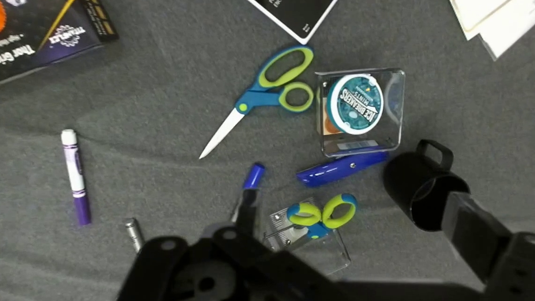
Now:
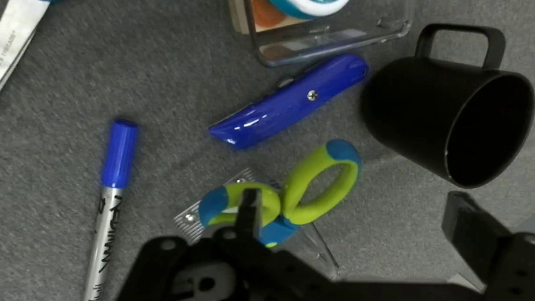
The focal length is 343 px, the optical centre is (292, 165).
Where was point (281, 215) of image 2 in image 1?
[320, 221]
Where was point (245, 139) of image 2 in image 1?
[313, 181]
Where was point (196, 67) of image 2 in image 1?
[296, 144]
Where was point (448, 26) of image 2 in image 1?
[431, 142]
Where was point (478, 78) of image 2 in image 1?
[435, 173]
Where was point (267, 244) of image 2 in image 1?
[313, 236]
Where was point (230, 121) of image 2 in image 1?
[307, 172]
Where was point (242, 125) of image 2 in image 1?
[313, 174]
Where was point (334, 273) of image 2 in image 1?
[355, 275]
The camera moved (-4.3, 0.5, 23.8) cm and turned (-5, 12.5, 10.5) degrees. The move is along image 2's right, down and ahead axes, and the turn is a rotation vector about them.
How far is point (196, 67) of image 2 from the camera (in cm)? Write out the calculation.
Match in image 1: (296, 144)
Lens distortion: small
Corrected for the turn = (296, 144) rotated by (5, -12.5, -10.5) degrees = (213, 120)
Parallax in y = 120 − 67 = 53 px
Pixels from centre = 120 − 165 = -45 px
Depth = (focal length × move down − pixels from centre × move ahead) / parallax = (343 × 0.5 − (-45) × 23.8) / 53 = (171.5 − (-1071)) / 53 = 1242.5 / 53 = 23.4 cm
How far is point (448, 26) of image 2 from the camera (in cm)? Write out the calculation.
Match in image 1: (431, 142)
Lens distortion: small
Corrected for the turn = (431, 142) rotated by (5, -12.5, -10.5) degrees = (343, 97)
Parallax in x = 343 − 448 = -105 px
Pixels from centre = 343 − 292 = 51 px
Depth = (focal length × move right − pixels from centre × move ahead) / parallax = (343 × (-4.3) − 51 × 23.8) / (-105) = (-1474.9 − 1213.8) / (-105) = -2688.7 / (-105) = 25.6 cm
